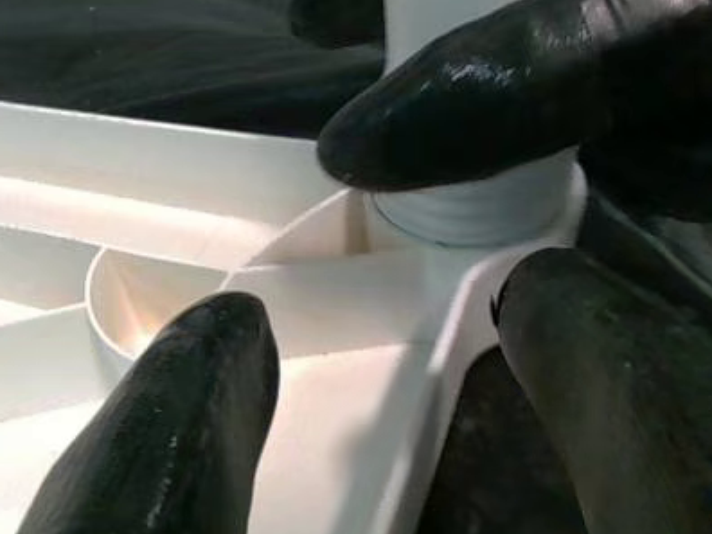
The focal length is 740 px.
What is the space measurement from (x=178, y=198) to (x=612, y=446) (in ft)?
0.544

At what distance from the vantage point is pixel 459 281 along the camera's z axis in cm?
16.6

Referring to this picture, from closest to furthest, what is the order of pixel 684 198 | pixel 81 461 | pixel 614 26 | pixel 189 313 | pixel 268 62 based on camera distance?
pixel 81 461, pixel 189 313, pixel 614 26, pixel 684 198, pixel 268 62

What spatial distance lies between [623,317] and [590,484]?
19 millimetres

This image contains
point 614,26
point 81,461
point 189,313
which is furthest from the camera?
point 614,26

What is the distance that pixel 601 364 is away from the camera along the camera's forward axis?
0.255 ft

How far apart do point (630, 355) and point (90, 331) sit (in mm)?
117

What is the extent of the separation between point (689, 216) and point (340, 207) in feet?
0.320

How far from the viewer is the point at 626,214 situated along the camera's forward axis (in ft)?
0.667

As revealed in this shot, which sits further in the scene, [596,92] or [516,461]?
[516,461]

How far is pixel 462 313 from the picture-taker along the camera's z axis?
0.158 metres

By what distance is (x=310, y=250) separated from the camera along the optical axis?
0.176 metres

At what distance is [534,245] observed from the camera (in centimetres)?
17.3

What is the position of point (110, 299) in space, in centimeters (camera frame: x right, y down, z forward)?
(-5.7, 0.8, 16.7)

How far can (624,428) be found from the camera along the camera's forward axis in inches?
2.87

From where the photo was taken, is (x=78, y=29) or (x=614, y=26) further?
(x=78, y=29)

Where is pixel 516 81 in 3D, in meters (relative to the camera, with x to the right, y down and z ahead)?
(0.026, -0.029, 0.115)

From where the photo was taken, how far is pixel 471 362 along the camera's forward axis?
167mm

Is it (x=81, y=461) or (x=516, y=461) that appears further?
(x=516, y=461)

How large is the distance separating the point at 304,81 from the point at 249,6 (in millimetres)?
80

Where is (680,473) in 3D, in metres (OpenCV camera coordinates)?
(0.028, 0.018, 0.064)

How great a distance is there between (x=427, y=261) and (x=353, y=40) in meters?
0.066

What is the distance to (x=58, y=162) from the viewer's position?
0.731 ft
